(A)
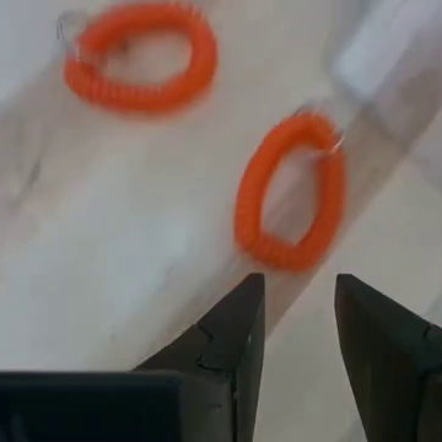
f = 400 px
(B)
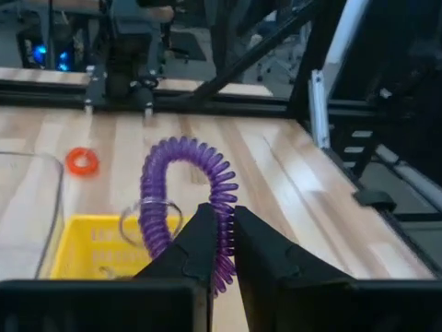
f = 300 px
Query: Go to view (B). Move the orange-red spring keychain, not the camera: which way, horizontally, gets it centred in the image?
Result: right
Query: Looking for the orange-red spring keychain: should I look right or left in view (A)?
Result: right
